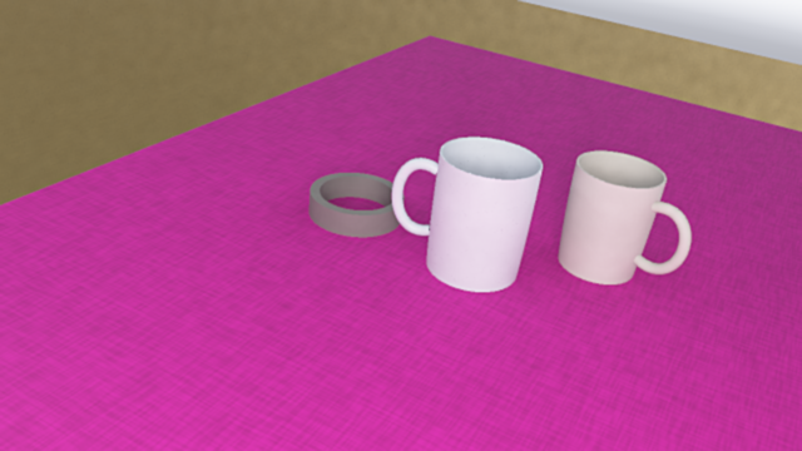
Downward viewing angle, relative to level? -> Approximately 28 deg.
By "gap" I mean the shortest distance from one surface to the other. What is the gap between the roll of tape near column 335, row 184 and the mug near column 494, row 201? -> Approximately 2.6 centimetres.
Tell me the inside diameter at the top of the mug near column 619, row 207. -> Approximately 7.7 centimetres.
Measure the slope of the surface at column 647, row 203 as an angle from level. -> Approximately 89 deg.
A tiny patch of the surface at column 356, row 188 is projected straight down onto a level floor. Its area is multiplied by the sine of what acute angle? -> Approximately 0 deg.
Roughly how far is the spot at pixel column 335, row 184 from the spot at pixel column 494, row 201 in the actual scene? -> Approximately 22.2 centimetres.
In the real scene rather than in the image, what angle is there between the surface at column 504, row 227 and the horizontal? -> Approximately 89 deg.
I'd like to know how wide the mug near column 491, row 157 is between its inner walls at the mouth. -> Approximately 8.7 centimetres.
